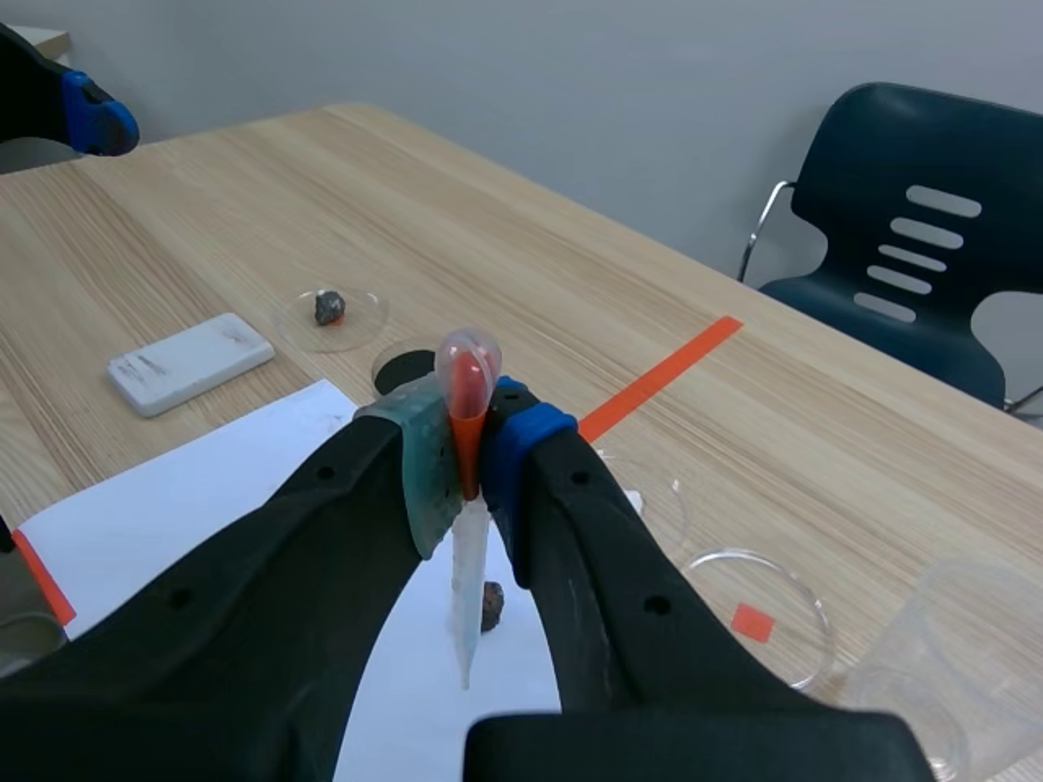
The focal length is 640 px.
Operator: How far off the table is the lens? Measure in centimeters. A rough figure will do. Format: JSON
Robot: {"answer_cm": 33}
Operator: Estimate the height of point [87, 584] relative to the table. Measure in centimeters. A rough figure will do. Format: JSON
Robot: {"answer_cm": 0}
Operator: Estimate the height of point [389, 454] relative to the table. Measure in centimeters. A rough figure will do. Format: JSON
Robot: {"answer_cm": 26}
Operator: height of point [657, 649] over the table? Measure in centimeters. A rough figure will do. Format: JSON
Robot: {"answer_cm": 27}
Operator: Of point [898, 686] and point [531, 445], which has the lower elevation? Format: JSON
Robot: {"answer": "point [898, 686]"}
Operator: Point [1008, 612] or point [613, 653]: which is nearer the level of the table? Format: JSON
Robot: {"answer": "point [1008, 612]"}
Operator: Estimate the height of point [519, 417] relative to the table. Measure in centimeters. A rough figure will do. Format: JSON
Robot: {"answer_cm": 26}
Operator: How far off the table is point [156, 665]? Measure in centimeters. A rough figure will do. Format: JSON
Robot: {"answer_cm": 27}
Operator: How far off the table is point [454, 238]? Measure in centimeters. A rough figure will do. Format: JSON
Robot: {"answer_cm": 0}
